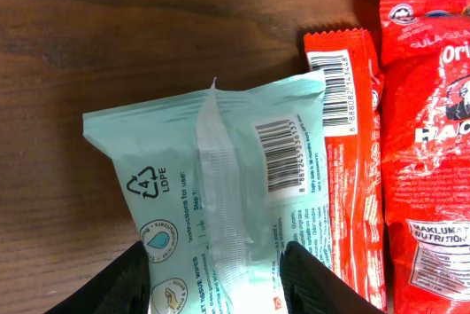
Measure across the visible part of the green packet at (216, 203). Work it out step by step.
Actual size ≈ 6.7 cm
Edges: (132, 214), (326, 189)
Size in the image = √((326 − 132)² + (214 − 189)²) = 196 px
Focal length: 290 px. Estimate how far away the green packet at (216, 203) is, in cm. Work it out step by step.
Distance from the camera = focal length × actual size ÷ size in the image = 290 × 6.7 ÷ 196 = 9.9 cm
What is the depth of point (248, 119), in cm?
9.9
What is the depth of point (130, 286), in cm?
7.8
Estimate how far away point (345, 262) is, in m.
0.114
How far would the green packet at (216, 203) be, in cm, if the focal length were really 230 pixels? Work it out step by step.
Distance from the camera = focal length × actual size ÷ size in the image = 230 × 6.7 ÷ 196 = 7.9 cm
